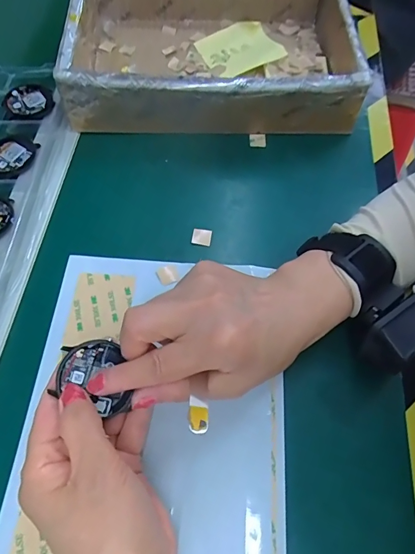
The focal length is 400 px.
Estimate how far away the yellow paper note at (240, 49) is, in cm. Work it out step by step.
Edge pixels: (194, 44), (287, 54)
True size ~ 9.7 cm
Size in the image = sqrt((287 - 194)**2 + (54 - 44)**2) = 94 px
Depth = focal length * true size / size in the image = 400 * 9.7 / 94 = 41.3 cm
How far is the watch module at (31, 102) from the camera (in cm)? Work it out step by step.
Edge pixels: (2, 102), (54, 102)
True size ~ 5.1 cm
Size in the image = 54 - 2 = 52 px
Depth = focal length * true size / size in the image = 400 * 5.1 / 52 = 39.2 cm
